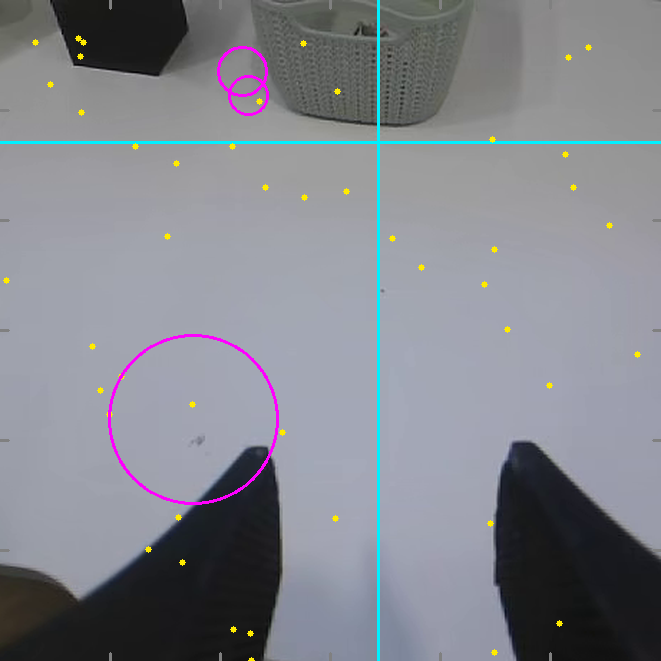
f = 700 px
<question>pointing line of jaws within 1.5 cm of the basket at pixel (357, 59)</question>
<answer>No</answer>
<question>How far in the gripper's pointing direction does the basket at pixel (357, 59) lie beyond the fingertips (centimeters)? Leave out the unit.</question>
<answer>40.4</answer>
